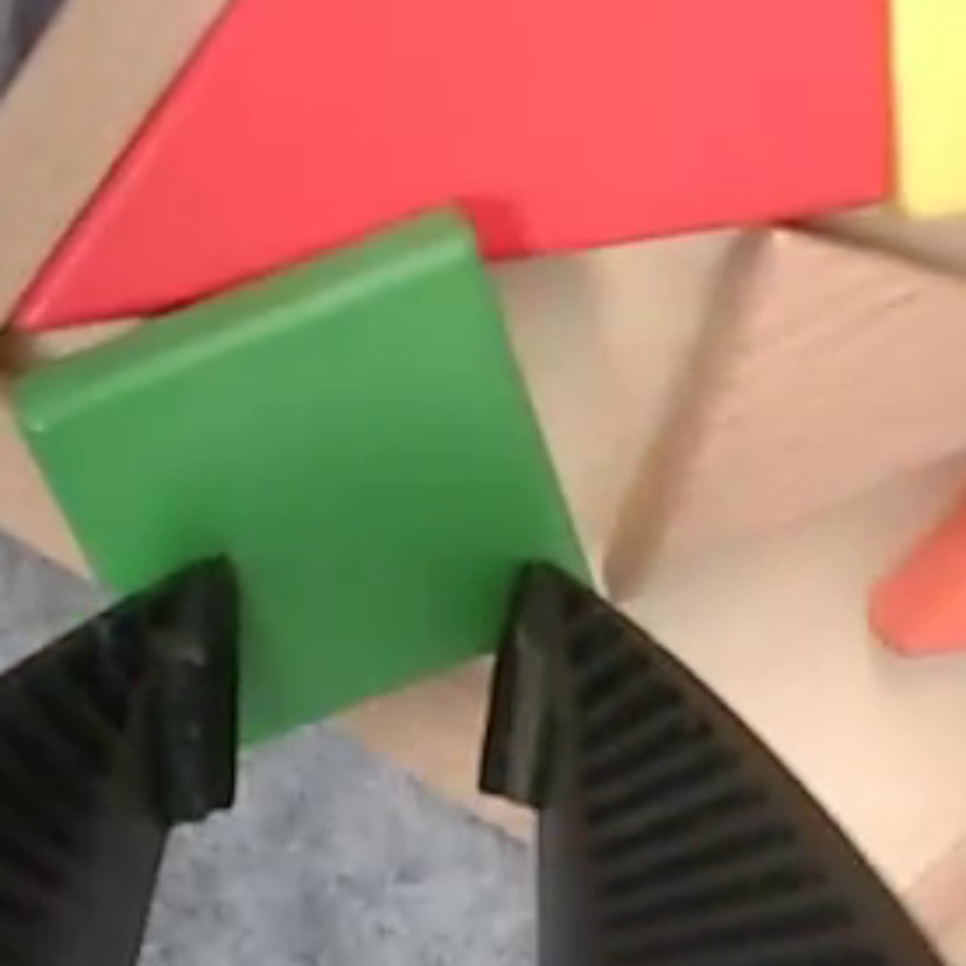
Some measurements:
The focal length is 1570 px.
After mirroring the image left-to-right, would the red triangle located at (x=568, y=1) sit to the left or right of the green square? left
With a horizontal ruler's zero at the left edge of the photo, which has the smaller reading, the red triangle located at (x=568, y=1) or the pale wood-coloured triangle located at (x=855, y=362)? the red triangle
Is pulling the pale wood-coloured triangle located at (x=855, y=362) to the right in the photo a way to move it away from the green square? yes
